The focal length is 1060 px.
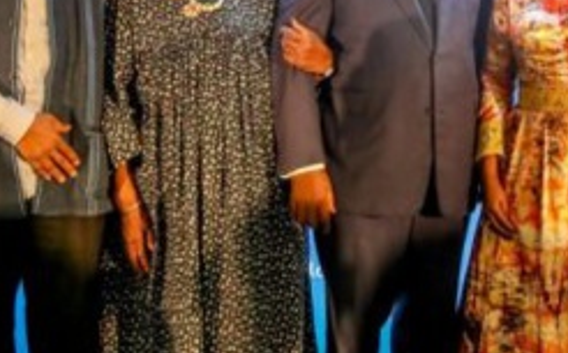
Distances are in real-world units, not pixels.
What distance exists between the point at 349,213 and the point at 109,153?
0.67m

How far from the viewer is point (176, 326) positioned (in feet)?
9.64

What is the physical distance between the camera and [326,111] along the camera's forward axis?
2930 mm

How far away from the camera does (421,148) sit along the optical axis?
9.28 feet

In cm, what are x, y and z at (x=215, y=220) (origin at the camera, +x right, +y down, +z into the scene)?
(-18, 12, 291)

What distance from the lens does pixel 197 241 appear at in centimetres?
292

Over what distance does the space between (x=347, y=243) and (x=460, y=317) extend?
0.41 meters

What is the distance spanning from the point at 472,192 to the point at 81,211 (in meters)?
1.06

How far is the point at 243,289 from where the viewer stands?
2944 mm

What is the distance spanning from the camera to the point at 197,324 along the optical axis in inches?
116

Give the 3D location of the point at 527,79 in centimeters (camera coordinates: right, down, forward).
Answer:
(64, -25, 275)

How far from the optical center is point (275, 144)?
9.62 ft

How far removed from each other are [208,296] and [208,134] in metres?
0.45

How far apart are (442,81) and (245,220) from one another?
0.65 metres

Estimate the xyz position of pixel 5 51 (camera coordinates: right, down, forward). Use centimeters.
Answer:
(-72, -32, 277)

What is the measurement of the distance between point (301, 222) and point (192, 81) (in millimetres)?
478

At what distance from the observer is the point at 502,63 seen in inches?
112

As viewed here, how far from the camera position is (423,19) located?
111 inches
